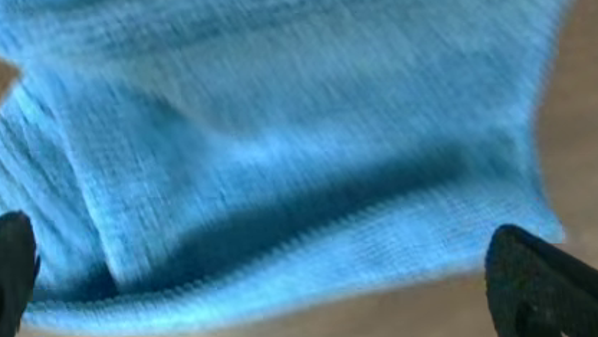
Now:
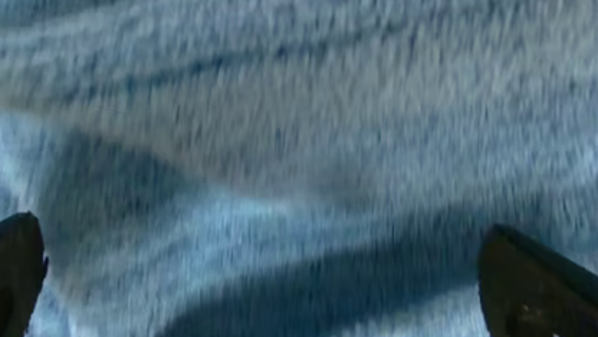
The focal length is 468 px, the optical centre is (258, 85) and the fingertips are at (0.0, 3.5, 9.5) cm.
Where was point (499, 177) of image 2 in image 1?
[420, 129]
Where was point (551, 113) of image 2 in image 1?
[450, 77]
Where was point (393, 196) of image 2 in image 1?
[342, 143]
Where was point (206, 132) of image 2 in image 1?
[204, 86]
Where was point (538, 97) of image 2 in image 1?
[439, 64]
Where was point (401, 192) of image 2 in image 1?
[348, 139]
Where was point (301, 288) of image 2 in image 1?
[276, 221]
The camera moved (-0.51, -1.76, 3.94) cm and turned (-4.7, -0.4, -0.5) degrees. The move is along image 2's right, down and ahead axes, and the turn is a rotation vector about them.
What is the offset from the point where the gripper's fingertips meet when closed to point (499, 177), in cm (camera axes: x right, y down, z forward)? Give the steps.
Match in image 1: (420, 129)
Lens distortion: small
Corrected for the turn = (420, 129) rotated by (4.7, 0.4, 0.5) degrees = (423, 92)
Disparity in y = 92 - 177 = -85 px
Pixels from centre = 92 - 85 = 7 px
Depth = (focal length * move down - pixels from centre * move ahead) / disparity = (468 * (-1.76) - 7 * 3.94) / (-85) = (-823.68 - 27.58) / (-85) = -851.26 / (-85) = 10.0 cm
Right of the camera = (x - centre x) * depth / focal length = (499 - 258) * 10.0 / 468 = 5.1 cm
Down from the camera = (y - centre y) * depth / focal length = (177 - 85) * 10.0 / 468 = 2.0 cm
Offset = (right, down, depth) - fingertips = (5.1, 2.0, 10.0) - (0.0, 3.5, 9.5) = (5.1, -1.5, 0.5) cm
Would closing now pinch that exact spot? no
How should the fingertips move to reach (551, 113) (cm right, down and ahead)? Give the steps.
Match in image 1: (450, 77)
Lens distortion: small
Corrected for the turn = (450, 77) rotated by (4.7, 0.4, 0.5) degrees = (455, 40)
Disparity in x = 455 - 551 = -96 px
Pixels from centre = 455 - 258 = 197 px
Depth = (focal length * move right - pixels from centre * move ahead) / disparity = (468 * (-0.51) - 197 * 3.94) / (-96) = (-238.68 - 776.18) / (-96) = -1014.86 / (-96) = 10.6 cm
Right of the camera = (x - centre x) * depth / focal length = (551 - 258) * 10.6 / 468 = 6.6 cm
Down from the camera = (y - centre y) * depth / focal length = (113 - 85) * 10.6 / 468 = 0.6 cm
Offset = (right, down, depth) - fingertips = (6.6, 0.6, 10.6) - (0.0, 3.5, 9.5) = (6.6, -2.9, 1.1) cm
Would closing now pinch that exact spot? no
